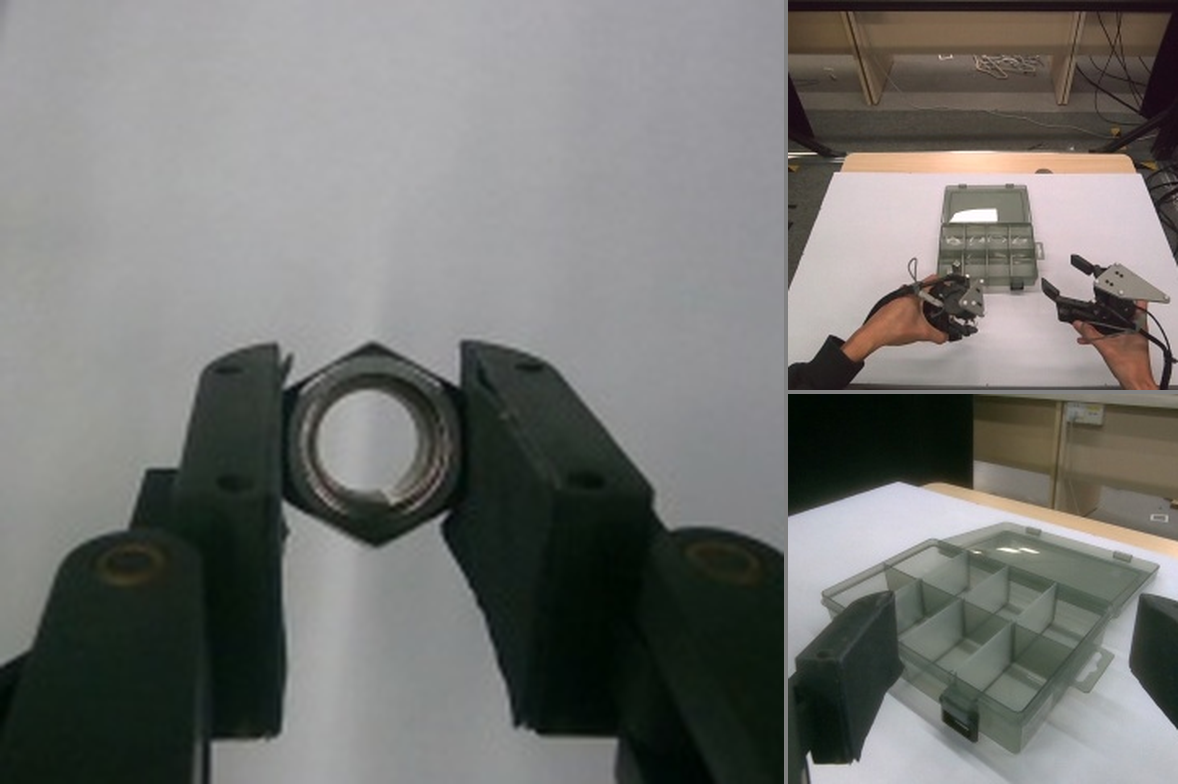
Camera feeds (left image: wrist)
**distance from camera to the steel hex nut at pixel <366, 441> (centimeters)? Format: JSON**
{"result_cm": 15.0}

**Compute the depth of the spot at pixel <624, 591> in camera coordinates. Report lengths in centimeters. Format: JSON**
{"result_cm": 7.0}

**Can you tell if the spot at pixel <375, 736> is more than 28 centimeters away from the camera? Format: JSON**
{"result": false}

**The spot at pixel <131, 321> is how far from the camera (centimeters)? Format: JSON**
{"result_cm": 15.1}

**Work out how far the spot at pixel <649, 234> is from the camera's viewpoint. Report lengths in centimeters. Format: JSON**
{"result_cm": 15.5}

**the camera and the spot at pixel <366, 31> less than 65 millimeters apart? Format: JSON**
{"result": false}

